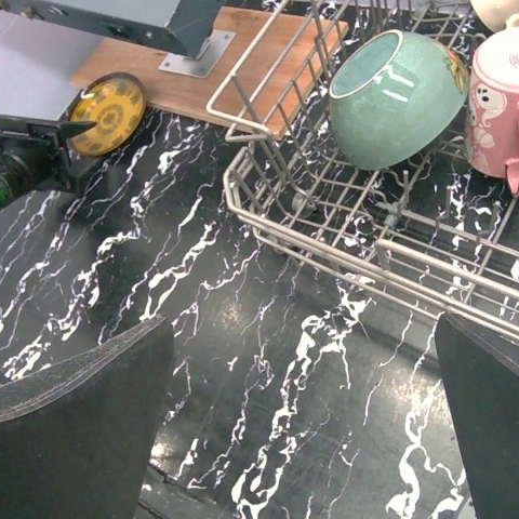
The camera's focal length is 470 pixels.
the small yellow dish at pixel [107, 110] or the teal bowl at pixel [394, 80] nearer to camera
Answer in a sentence.
Between the small yellow dish at pixel [107, 110] and the teal bowl at pixel [394, 80], the one that comes first in depth is the teal bowl.
Teleop here, how wide is the teal bowl at pixel [394, 80] so I can set the jaws, in mm? Answer in a sentence.
Side to side, the width of the teal bowl at pixel [394, 80] is about 139 mm.
If you stretched a string from the teal bowl at pixel [394, 80] straight to the small yellow dish at pixel [107, 110], how long would it be, in mm? Answer in a sentence.
The vector from the teal bowl at pixel [394, 80] to the small yellow dish at pixel [107, 110] has a length of 515 mm.
